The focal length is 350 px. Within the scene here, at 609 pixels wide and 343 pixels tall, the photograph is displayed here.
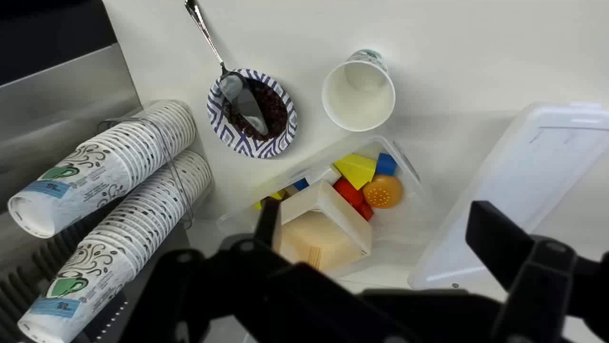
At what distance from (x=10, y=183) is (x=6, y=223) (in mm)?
51

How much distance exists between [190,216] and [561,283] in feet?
1.965

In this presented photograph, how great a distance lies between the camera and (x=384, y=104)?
439 millimetres

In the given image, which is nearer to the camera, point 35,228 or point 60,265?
point 35,228

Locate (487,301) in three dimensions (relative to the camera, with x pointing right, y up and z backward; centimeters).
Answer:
(4.8, -3.4, -9.3)

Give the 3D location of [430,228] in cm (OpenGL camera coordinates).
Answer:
(22.4, -10.2, -63.4)

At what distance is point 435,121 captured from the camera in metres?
0.523

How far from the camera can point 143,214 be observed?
0.525 meters

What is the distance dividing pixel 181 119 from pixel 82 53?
0.543 feet

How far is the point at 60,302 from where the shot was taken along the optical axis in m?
0.413

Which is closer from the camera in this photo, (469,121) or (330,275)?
(469,121)

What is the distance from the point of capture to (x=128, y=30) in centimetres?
55.9

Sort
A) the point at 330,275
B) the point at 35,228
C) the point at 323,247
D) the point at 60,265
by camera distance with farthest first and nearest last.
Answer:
the point at 323,247 → the point at 330,275 → the point at 60,265 → the point at 35,228

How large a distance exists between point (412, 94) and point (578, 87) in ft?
0.675

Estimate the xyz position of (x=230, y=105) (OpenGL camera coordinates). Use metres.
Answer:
(-0.125, 0.110, -0.576)

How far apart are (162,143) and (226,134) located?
102 millimetres

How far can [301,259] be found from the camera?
0.621 metres

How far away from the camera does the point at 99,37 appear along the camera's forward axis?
1.775 ft

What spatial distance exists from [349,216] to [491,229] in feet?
1.384

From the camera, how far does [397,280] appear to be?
2.375 ft

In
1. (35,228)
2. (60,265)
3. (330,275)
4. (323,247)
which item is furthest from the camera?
(323,247)

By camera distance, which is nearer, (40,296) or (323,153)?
(40,296)

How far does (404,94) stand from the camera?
510mm
